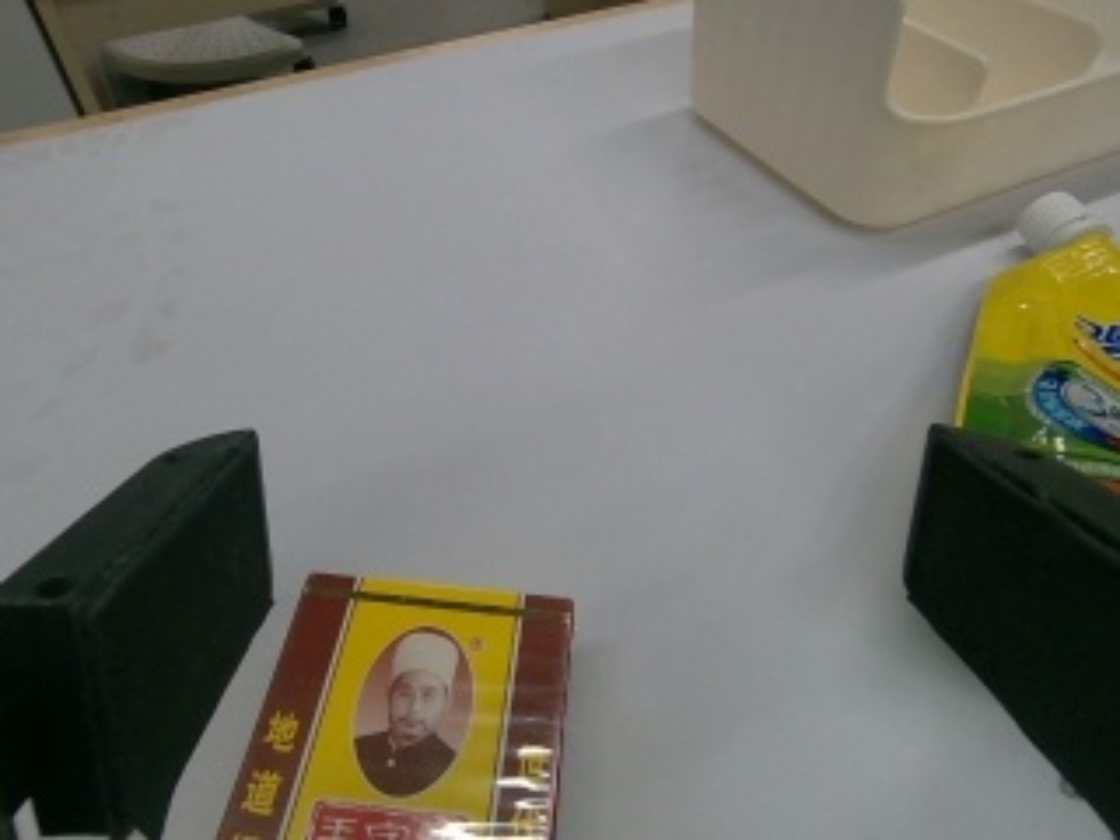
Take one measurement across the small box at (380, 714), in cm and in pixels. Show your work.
True span ≈ 5.7 cm
Edge pixels: (264, 705), (561, 730)
Apparent span = sqrt((561 - 264)^2 + (730 - 705)^2) = 298 px
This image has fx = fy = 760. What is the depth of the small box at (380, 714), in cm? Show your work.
Distance = focal length * true span / apparent span = 760 * 5.7 / 298 = 14.5 cm
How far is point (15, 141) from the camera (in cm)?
35.9
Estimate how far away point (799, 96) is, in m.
0.281
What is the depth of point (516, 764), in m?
0.139
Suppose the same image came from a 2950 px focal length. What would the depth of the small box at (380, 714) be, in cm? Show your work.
Distance = focal length * true span / apparent span = 2950 * 5.7 / 298 = 56.4 cm
